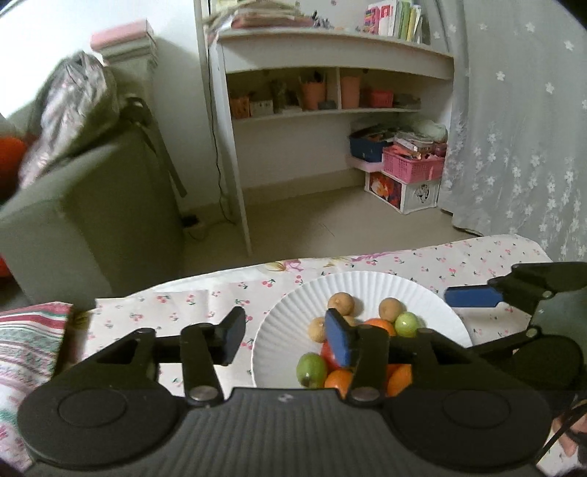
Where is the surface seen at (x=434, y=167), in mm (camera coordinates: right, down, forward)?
(655, -362, 1026)

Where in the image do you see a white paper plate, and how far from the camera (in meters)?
(283, 327), 0.265 meters

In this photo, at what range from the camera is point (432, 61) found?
0.736 m

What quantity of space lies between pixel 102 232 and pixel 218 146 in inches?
26.52

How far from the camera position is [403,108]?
3.491 ft

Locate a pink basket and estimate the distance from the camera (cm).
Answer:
(411, 167), 99.7 cm

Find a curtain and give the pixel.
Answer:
(521, 128)

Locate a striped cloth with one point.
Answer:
(26, 349)

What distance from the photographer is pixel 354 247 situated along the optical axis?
3.254 feet

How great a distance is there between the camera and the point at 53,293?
306mm

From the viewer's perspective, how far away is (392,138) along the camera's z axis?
107.9 centimetres

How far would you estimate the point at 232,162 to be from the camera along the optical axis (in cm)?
78.4

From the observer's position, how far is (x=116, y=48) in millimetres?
544

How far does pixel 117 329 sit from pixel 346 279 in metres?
0.303

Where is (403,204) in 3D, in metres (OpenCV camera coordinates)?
(0.527, -0.206, 1.128)

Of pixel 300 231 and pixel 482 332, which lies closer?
pixel 482 332

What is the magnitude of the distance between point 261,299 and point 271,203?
101.4 centimetres

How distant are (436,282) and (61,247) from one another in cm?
52.1

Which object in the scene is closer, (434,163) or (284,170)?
(434,163)

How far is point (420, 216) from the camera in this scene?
1125mm

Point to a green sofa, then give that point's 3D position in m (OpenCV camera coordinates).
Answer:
[84, 220], at (-0.266, -0.040, 0.290)

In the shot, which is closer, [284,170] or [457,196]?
[457,196]
